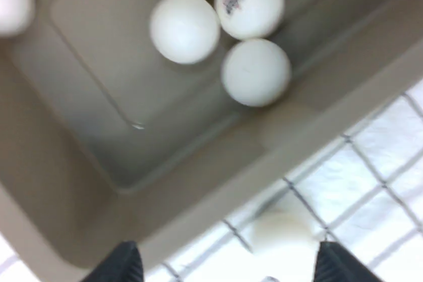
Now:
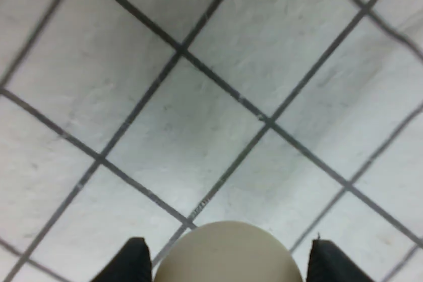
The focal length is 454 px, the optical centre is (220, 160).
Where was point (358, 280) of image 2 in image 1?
on the gripper
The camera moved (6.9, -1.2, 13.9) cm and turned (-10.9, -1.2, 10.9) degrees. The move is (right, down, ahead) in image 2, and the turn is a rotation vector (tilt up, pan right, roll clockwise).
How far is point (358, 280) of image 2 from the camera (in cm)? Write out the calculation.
In image 1: it moves with the camera, so can't triangulate
Estimated depth ≈ 9.3 cm
